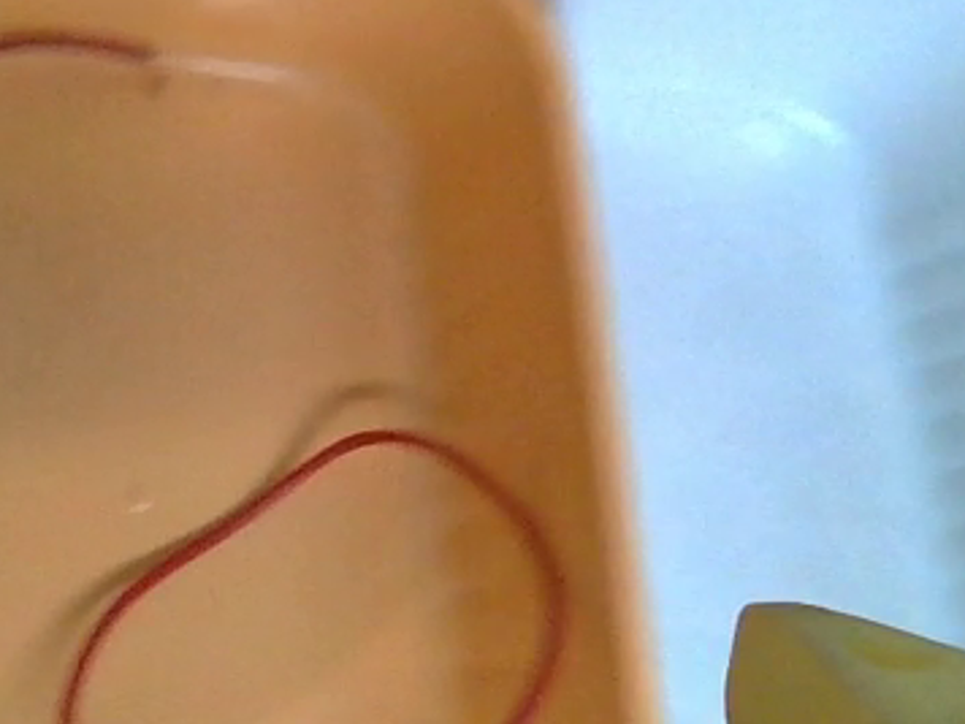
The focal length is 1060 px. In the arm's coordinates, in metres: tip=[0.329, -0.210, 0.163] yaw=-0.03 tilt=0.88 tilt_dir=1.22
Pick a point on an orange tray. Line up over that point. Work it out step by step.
Orange tray: pixel (115, 267)
Where the gripper would land: (108, 681)
Error right in the picture: about -0.005 m
Error up in the picture: about 0.090 m
Picture right, in the arm's axes = (cos(yaw), sin(yaw)) = (cos(-0.03), sin(-0.03)) = (1.000, -0.030)
Picture up, in the arm's axes = (-sin(yaw), cos(yaw)) = (0.030, 1.000)
Move = error right * picture right + error up * picture up = -0.005 * (1.000, -0.030) + 0.090 * (0.030, 1.000) = (-0.002, 0.090) m
New position = tip + move = (0.329, -0.210) + (-0.002, 0.090) = (0.327, -0.120) m
Length of the move = sqrt((-0.002)^2 + 0.090^2) = 0.090 m
Already lined up (within 0.02 m)? 0.090 >= 0.02, so no
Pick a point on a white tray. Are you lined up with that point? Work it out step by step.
White tray: pixel (904, 416)
Where the gripper would land: (108, 681)
Error right in the picture: about 0.224 m
Error up in the picture: about 0.070 m
Picture right, in the arm's axes = (cos(yaw), sin(yaw)) = (cos(-0.03), sin(-0.03)) = (1.000, -0.030)
Picture up, in the arm's axes = (-sin(yaw), cos(yaw)) = (0.030, 1.000)
Move = error right * picture right + error up * picture up = 0.224 * (1.000, -0.030) + 0.070 * (0.030, 1.000) = (0.226, 0.063) m
New position = tip + move = (0.329, -0.210) + (0.226, 0.063) = (0.555, -0.147) m
Length of the move = sqrt(0.226^2 + 0.063^2) = 0.235 m
Lined up (within 0.02 m)? 0.235 >= 0.02, so no
